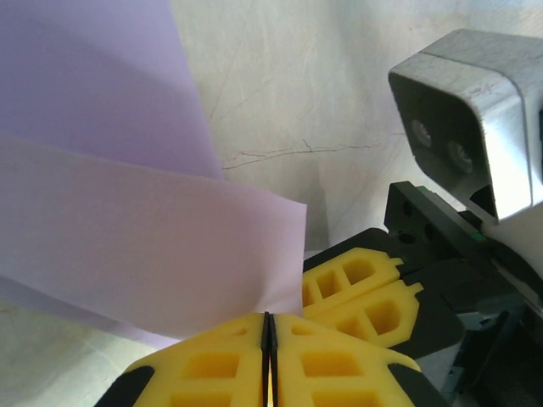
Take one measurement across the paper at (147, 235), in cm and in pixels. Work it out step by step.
Real span ≈ 4.3 cm
Opposite edges: (129, 324), (161, 171)
Apparent span = √((161 - 129)² + (324 - 171)²) = 156 px
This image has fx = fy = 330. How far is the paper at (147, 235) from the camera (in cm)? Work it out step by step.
Distance = focal length × real span / apparent span = 330 × 4.3 / 156 = 9.1 cm
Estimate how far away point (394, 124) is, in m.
0.183
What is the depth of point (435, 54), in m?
0.090
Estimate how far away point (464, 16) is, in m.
0.214
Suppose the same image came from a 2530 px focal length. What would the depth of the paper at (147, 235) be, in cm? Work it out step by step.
Distance = focal length × real span / apparent span = 2530 × 4.3 / 156 = 69.7 cm
